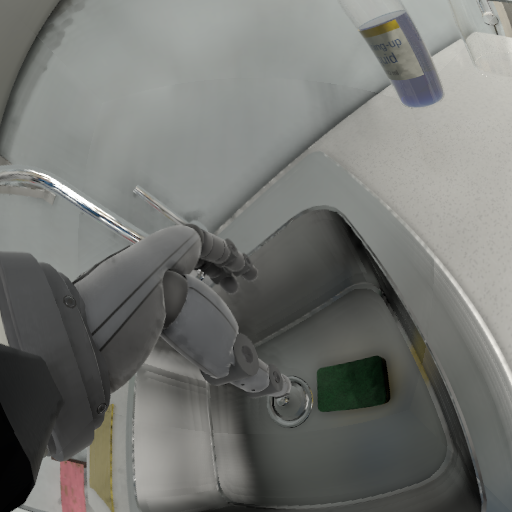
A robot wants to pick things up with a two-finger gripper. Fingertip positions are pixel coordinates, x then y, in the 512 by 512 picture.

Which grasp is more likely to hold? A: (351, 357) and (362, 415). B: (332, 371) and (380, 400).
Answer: A

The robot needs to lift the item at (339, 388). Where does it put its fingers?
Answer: [[352, 356], [357, 415]]

